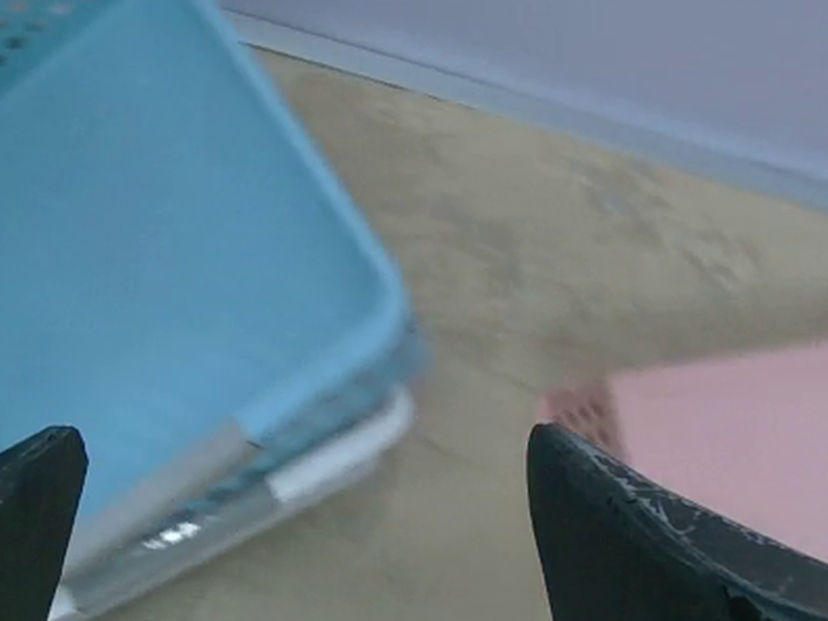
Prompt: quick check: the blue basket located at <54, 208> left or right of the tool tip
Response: left

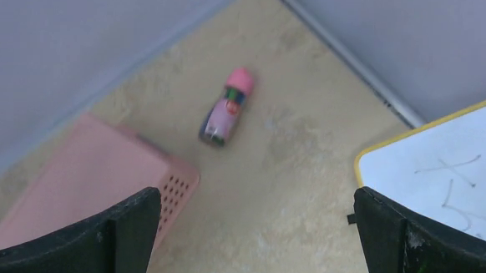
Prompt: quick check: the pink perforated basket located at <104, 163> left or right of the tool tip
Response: left

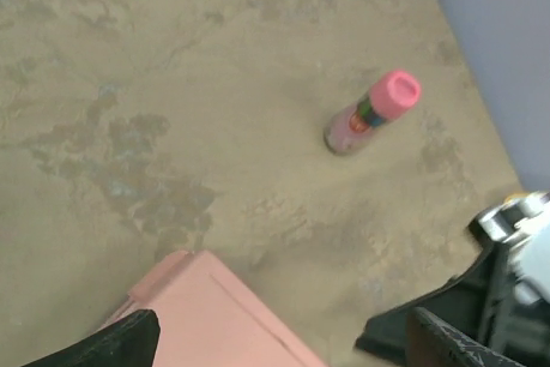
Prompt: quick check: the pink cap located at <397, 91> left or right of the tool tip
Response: right

